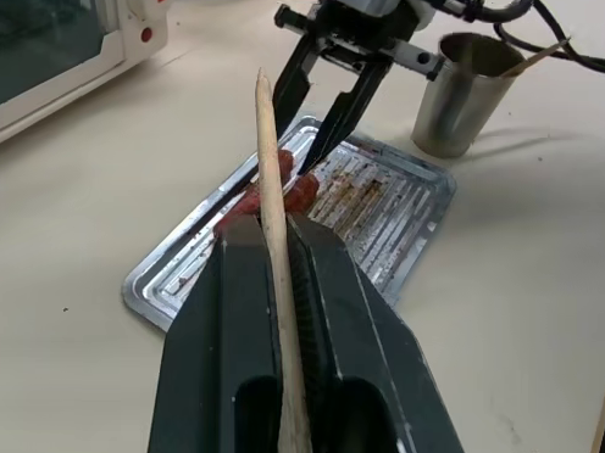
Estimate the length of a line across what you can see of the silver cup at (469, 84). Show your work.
True size ≈ 9.5 cm
Edges: (445, 157), (485, 37)
Apparent size = √((485 − 445)² + (157 − 37)²) = 126 px
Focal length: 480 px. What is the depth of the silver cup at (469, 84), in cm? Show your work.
Distance from the camera = focal length × true size / apparent size = 480 × 9.5 / 126 = 36.2 cm
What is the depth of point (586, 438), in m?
0.23
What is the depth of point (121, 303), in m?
0.28
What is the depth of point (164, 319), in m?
0.27
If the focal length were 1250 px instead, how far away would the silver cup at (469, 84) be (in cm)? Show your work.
Distance from the camera = focal length × true size / apparent size = 1250 × 9.5 / 126 = 94.2 cm
